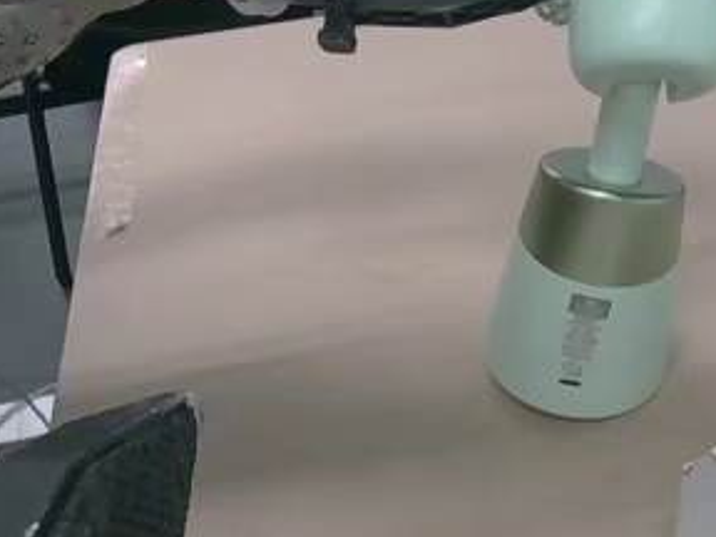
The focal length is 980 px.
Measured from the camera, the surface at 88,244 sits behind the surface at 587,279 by 18.1 centimetres.
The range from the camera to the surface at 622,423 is 37.9 centimetres.
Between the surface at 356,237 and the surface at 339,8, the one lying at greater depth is the surface at 356,237.
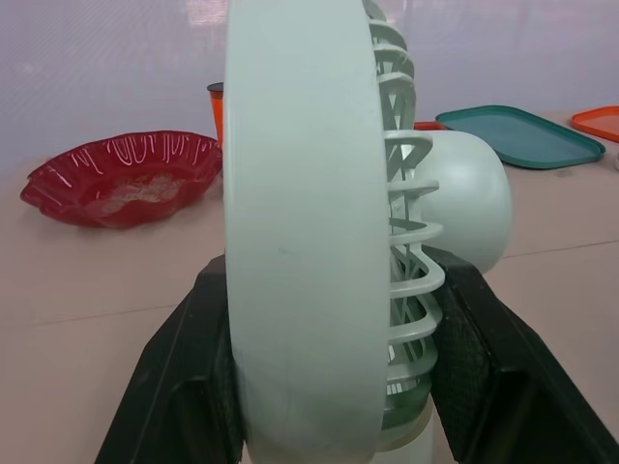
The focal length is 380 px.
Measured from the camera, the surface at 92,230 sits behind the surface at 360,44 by 34.1 centimetres.
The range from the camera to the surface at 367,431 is 6.1 centimetres.
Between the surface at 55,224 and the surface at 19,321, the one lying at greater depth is the surface at 55,224.
